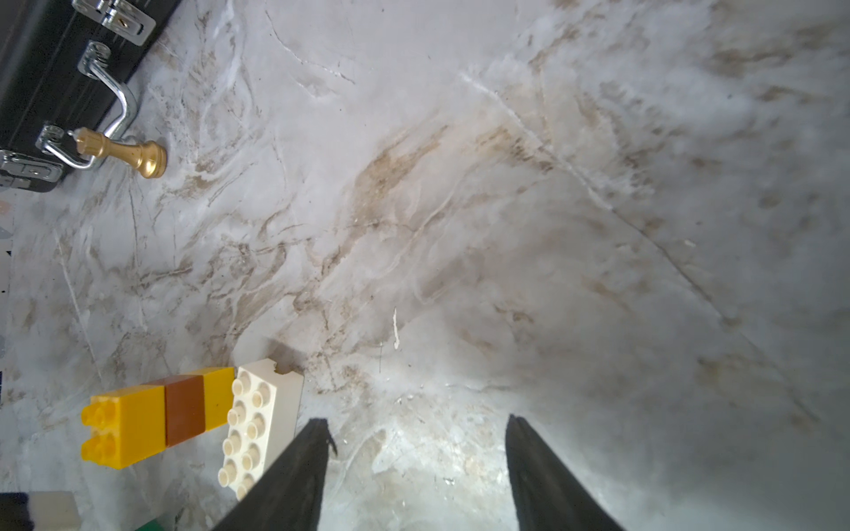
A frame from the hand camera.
Looking down the gripper's axis, how far ahead of the tips is the yellow square brick located at (125,413)?

0.04 m

Gripper needs to go left or right to reach the yellow square brick located at (125,413)?

Left

